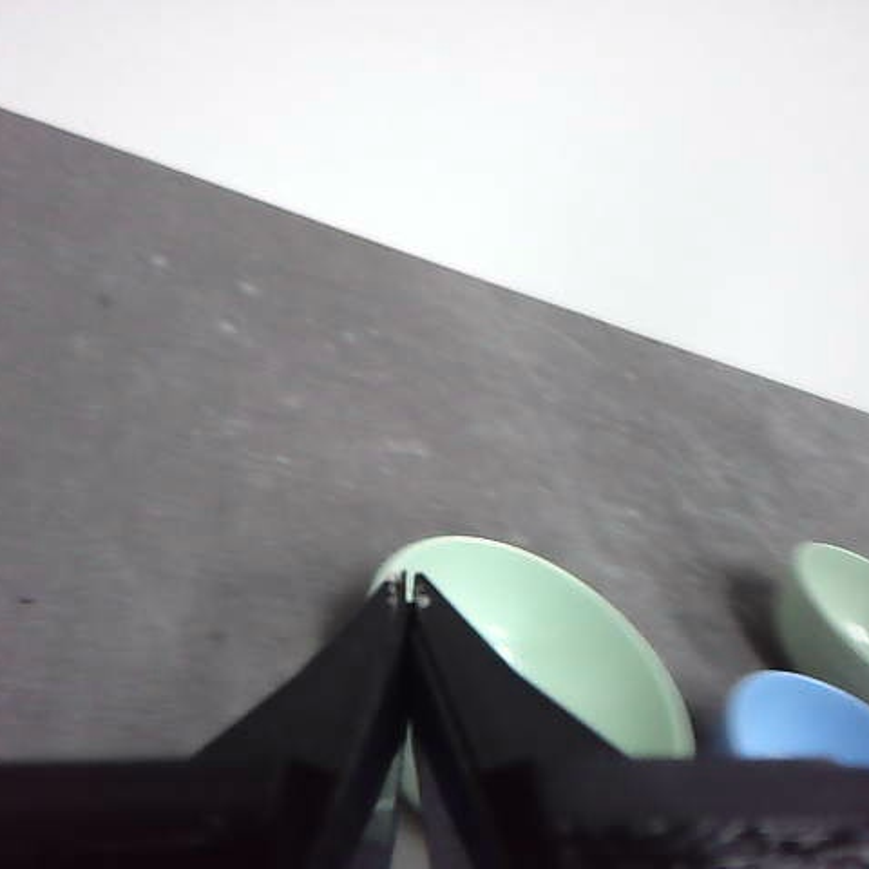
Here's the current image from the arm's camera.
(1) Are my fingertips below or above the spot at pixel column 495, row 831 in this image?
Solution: The fingertips appear above the spot at pixel column 495, row 831 in the image.
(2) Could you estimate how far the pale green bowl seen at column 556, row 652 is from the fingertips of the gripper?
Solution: 263 mm from the fingertips.
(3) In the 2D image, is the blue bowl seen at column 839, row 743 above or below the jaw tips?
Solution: In the 2D image, the blue bowl seen at column 839, row 743 is below the jaw tips.
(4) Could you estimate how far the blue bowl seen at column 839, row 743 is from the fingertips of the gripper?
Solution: 362 mm from the fingertips.
